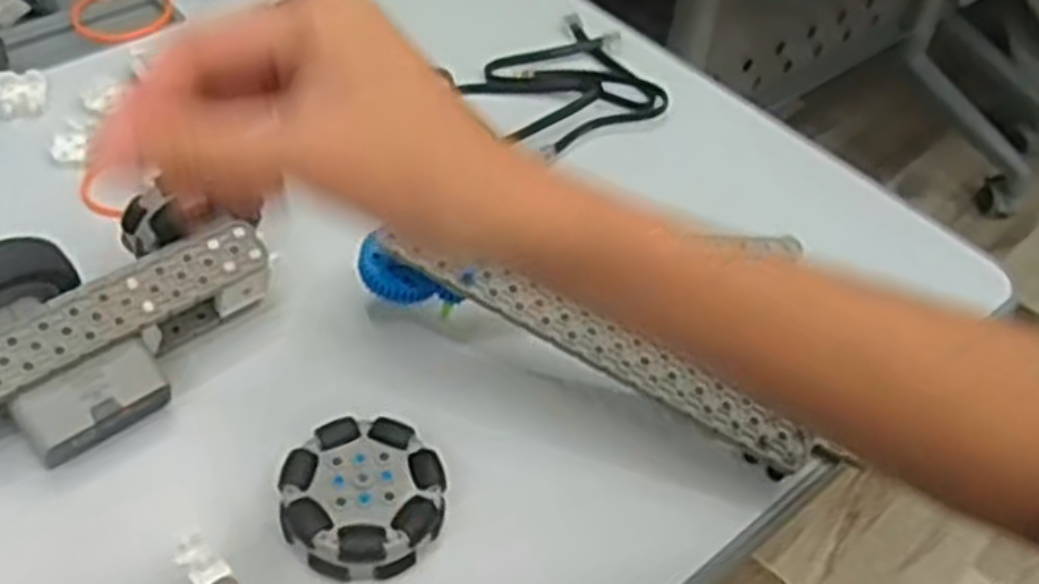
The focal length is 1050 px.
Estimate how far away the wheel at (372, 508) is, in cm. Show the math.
Edges: (276, 489), (448, 489)
Real size ~ 6.6 cm
Apparent size = 448 - 276 = 172 px
Distance = focal length * real size / apparent size = 1050 * 6.6 / 172 = 40.3 cm
